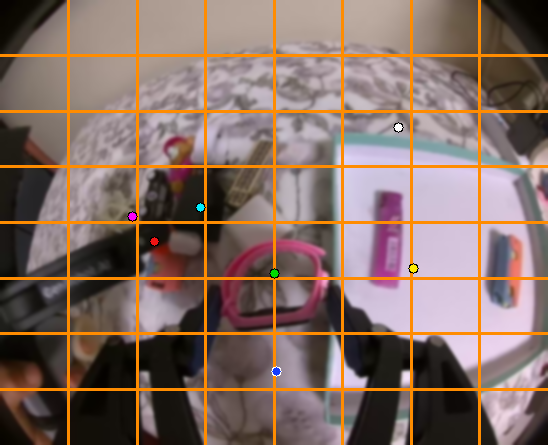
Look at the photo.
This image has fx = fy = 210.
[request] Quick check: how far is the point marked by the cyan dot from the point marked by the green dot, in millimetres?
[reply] 79
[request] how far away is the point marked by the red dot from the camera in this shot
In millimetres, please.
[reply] 120
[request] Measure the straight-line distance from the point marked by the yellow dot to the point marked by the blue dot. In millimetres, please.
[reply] 138
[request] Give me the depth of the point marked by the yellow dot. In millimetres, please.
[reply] 142
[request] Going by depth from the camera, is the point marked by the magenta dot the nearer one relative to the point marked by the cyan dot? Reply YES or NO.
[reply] NO.
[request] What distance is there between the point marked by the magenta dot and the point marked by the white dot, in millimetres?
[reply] 341
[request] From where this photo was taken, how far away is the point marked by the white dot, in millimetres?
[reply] 190
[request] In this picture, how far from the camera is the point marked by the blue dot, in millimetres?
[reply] 141
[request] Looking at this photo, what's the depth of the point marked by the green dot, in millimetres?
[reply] 169
